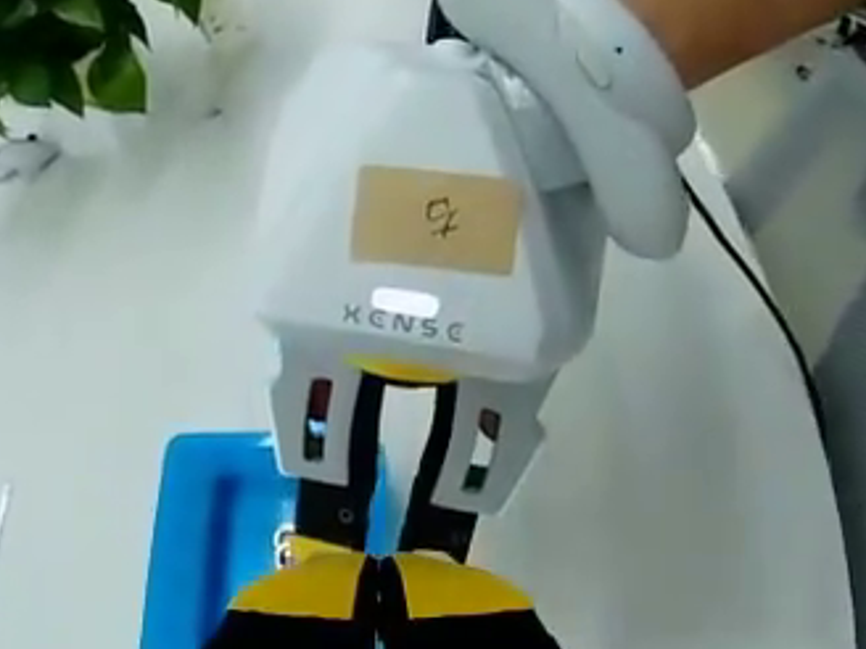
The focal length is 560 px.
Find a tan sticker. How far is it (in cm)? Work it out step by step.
Position in the image: (431, 220)
Edges: (354, 210), (516, 228)
Apparent span = √((516 - 354)² + (228 - 210)²) = 163 px
Real span ≈ 2.6 cm
Distance from the camera = focal length · real span / apparent span = 560 · 2.6 / 163 = 8.9 cm
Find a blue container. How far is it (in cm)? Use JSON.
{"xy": [225, 499], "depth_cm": 31.6}
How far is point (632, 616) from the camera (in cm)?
23.9
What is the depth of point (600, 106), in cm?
7.7
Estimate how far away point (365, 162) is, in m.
0.089
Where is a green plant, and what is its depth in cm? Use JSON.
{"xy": [43, 51], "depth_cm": 40.3}
